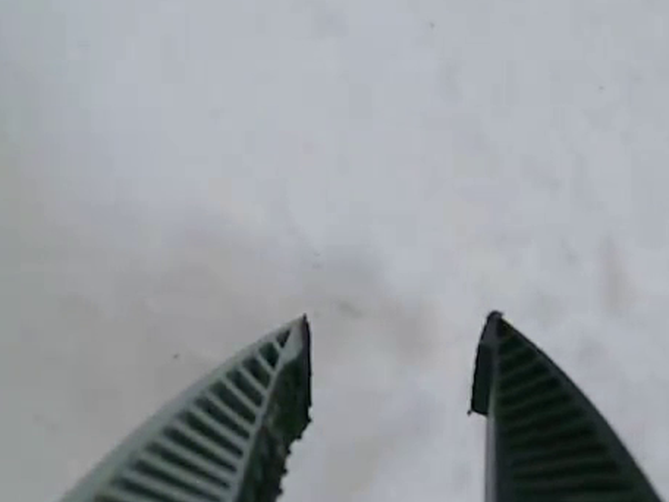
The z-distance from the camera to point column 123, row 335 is 15.5 cm.
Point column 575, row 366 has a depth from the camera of 15.3 cm.
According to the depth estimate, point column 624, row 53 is 15.5 cm from the camera.
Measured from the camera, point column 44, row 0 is 15.7 cm away.
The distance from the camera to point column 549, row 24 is 15.5 cm.
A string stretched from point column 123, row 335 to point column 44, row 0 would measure 8.1 cm.
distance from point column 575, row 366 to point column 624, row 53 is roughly 7.3 cm
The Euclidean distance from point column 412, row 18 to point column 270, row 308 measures 7.5 cm.
